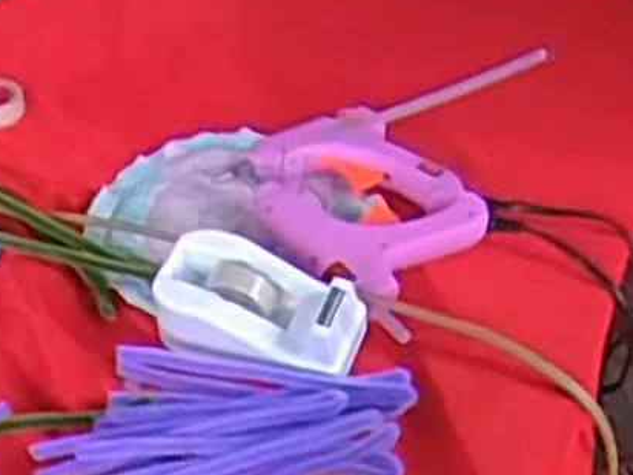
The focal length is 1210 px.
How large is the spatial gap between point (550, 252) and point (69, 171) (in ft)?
0.940

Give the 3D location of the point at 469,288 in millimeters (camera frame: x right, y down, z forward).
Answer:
(87, 29, 688)

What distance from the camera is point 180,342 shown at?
2.015 feet

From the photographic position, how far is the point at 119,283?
26.08 inches

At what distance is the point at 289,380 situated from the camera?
23.27 inches

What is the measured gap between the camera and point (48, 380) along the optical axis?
612mm

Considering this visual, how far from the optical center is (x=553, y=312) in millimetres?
687

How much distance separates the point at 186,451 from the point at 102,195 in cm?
20.9

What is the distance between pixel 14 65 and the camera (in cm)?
84.1

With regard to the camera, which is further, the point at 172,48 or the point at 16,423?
the point at 172,48

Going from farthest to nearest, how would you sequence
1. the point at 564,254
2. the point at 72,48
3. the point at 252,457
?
the point at 72,48, the point at 564,254, the point at 252,457

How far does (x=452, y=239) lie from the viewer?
67.6cm

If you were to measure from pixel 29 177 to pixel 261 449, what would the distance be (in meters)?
0.254

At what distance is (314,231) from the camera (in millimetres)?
664

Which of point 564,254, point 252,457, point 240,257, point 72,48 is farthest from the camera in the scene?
point 72,48

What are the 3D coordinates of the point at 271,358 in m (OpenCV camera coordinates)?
(-0.022, 0.060, 0.603)

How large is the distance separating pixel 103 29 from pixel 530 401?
46.4 cm

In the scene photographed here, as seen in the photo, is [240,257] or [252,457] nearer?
[252,457]

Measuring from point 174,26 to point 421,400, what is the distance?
428 mm

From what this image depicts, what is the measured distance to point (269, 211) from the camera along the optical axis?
26.85 inches

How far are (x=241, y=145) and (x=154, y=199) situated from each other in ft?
0.217

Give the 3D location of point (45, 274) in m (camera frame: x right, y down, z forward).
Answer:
(-0.145, 0.020, 0.657)

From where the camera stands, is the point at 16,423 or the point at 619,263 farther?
the point at 619,263
